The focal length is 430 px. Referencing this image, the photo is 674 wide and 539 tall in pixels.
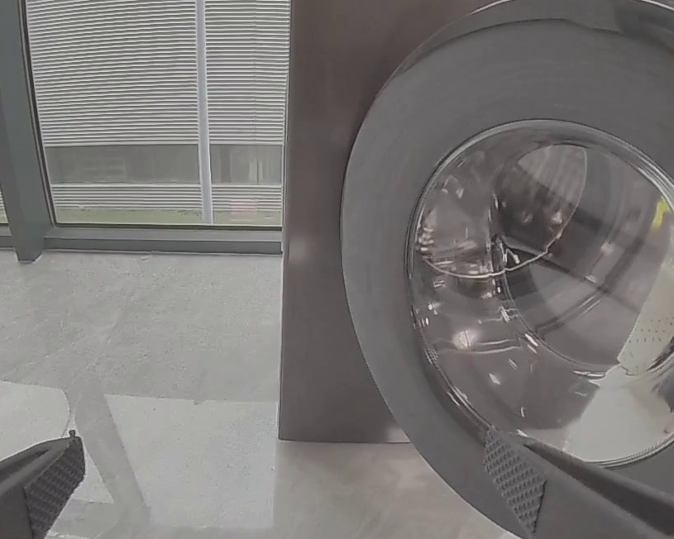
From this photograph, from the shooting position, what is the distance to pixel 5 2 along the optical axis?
800mm

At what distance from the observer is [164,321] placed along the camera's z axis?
985 millimetres

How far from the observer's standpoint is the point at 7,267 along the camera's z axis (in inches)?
42.82

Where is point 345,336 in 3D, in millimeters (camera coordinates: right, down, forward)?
(12, 94, 602)

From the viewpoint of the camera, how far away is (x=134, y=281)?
1.116 m

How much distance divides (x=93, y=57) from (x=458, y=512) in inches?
53.63

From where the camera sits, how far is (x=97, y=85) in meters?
1.037

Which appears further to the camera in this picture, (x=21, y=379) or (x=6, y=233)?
(x=6, y=233)

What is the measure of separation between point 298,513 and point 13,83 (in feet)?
4.119

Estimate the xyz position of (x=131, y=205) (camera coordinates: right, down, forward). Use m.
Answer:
(-0.642, -0.196, 1.245)

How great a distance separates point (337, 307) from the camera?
1.889 ft

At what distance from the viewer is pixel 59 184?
3.849ft

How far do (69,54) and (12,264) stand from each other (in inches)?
26.16

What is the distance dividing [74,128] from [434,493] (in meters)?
1.297

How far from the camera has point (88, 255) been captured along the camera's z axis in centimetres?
120.1

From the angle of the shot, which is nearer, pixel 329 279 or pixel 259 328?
pixel 329 279

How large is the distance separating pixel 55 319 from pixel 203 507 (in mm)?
635

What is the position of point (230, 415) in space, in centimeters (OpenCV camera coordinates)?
(-19.5, 27.8, 77.9)

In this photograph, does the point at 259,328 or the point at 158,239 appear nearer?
the point at 259,328

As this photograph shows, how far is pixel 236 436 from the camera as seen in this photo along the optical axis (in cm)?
73.8

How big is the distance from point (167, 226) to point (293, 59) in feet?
3.338

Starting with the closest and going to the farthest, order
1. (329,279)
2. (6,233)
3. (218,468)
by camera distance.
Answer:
(329,279) → (218,468) → (6,233)

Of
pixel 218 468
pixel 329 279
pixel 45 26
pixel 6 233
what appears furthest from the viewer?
pixel 6 233
